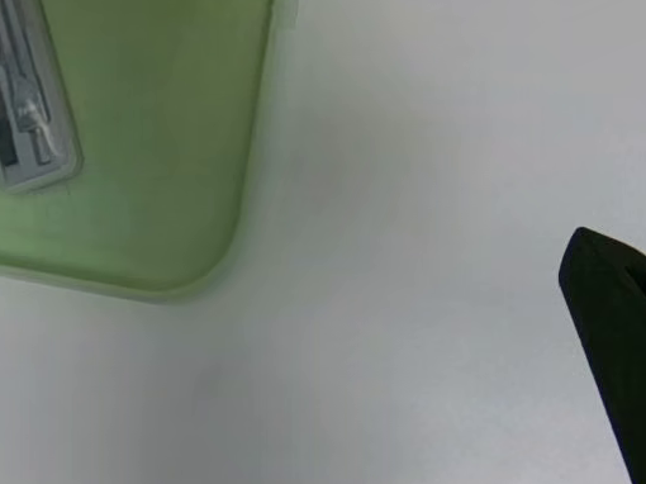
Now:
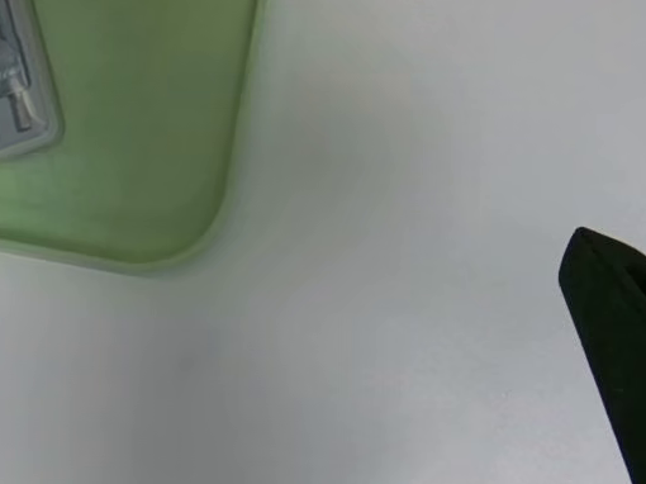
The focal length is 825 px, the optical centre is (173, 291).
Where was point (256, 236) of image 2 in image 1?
[270, 263]
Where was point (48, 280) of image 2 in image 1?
[69, 308]
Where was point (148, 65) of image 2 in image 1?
[163, 99]
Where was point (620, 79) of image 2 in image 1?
[623, 106]
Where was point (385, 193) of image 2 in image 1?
[395, 220]
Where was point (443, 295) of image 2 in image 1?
[454, 319]
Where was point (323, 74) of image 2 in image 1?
[333, 105]
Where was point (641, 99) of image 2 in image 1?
[644, 125]
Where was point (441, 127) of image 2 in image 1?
[449, 155]
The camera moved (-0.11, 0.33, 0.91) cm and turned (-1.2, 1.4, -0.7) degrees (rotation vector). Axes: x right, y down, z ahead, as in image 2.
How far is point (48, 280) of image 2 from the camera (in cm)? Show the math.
Same point in image 1: (69, 308)
Lens distortion: small
With the camera's turn undone = (69, 308) rotated by (1.2, -1.4, 0.7) degrees = (48, 289)
Shift in y = 289 - 280 = 9 px, too small to triangulate
Depth: about 32.5 cm
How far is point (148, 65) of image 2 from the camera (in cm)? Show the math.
Same point in image 1: (163, 99)
Lens distortion: small
With the camera's turn undone = (163, 99) rotated by (1.2, -1.4, 0.7) degrees = (145, 80)
Shift in y = 80 - 65 = 15 px
Pixels from centre = 80 - 291 = -211 px
Depth = (focal length * move down - pixels from centre * move ahead) / shift = (825 * 0.33 - (-211) * 0.91) / 15 = (272.25 - (-192.01)) / 15 = 464.26 / 15 = 31.0 cm
